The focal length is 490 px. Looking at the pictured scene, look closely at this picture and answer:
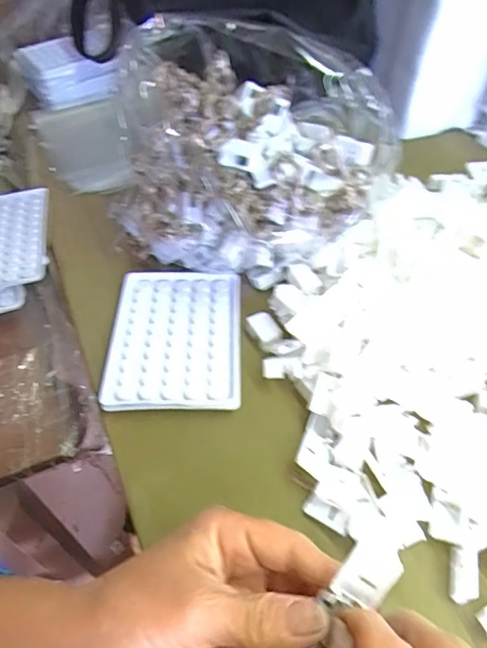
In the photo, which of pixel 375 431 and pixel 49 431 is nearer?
pixel 375 431

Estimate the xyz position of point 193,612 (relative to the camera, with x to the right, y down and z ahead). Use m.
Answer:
(-0.020, 0.118, 0.199)

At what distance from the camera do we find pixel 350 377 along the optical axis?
0.317 metres

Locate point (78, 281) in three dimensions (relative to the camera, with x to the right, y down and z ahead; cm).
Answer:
(-14.7, -3.8, 43.4)

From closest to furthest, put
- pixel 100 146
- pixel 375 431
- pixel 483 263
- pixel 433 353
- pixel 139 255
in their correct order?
pixel 375 431
pixel 433 353
pixel 483 263
pixel 139 255
pixel 100 146

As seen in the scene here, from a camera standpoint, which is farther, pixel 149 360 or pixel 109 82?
pixel 109 82

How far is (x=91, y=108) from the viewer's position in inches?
23.73

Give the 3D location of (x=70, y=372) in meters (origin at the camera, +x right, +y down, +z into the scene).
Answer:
(-0.143, 0.040, 0.404)

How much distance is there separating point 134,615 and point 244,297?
9.80 inches

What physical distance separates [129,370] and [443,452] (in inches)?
8.57

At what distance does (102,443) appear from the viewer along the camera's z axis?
1.264ft

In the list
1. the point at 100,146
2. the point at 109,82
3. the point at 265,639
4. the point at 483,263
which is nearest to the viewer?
the point at 265,639

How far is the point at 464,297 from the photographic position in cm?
35.3

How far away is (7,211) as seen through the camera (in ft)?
1.570

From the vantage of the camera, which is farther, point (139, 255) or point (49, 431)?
point (139, 255)

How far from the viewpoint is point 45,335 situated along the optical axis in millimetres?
429

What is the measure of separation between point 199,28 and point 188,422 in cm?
31.6

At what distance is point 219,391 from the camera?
338mm

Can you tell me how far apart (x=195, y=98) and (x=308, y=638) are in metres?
0.357

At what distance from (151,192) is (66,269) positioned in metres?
0.113

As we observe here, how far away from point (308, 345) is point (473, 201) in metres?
0.231

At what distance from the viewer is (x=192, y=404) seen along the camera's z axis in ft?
1.092

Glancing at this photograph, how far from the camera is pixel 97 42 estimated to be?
67.2cm
